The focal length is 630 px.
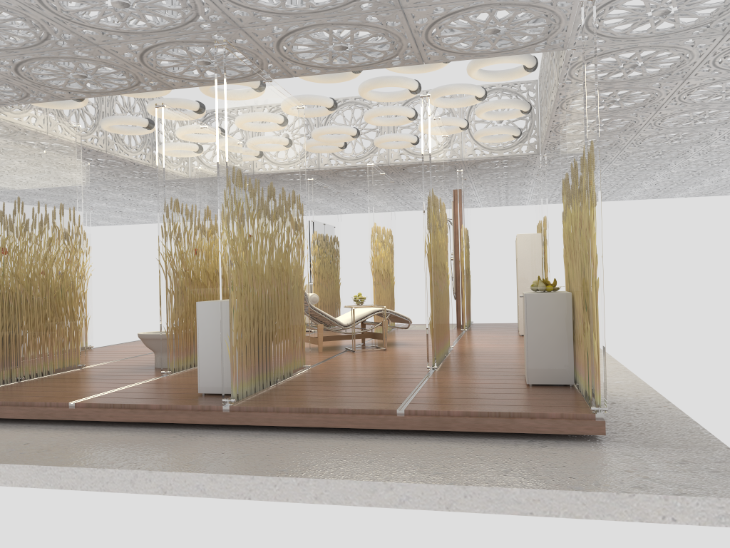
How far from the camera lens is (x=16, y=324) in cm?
581

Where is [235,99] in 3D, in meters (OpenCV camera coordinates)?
(-0.95, -1.29, 4.66)

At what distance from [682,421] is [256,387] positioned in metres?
3.09

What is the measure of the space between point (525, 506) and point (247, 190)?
3011mm

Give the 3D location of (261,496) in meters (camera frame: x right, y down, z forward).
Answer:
(-0.55, 1.19, 3.37)

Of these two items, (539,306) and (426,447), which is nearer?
(426,447)

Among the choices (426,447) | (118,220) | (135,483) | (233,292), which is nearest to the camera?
(135,483)

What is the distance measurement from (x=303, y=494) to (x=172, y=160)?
13.1 ft

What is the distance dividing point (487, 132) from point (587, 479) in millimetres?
7081

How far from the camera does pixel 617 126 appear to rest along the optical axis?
27.2ft

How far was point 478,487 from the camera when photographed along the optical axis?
3.12 m

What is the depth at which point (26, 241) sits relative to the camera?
5.97 metres

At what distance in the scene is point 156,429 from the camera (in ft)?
14.8

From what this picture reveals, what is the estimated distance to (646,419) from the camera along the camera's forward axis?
14.6 feet

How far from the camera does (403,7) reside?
4.49 meters

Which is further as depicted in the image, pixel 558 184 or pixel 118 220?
pixel 118 220

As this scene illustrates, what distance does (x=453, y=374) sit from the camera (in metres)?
5.65

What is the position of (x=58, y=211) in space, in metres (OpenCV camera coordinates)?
(-3.10, -0.63, 6.41)

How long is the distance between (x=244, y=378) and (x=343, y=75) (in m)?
3.58

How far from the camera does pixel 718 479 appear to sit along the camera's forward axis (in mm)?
3138

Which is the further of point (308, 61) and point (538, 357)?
point (308, 61)

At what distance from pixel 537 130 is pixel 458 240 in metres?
2.24

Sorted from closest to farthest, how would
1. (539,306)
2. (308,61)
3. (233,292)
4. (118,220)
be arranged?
(233,292)
(539,306)
(308,61)
(118,220)
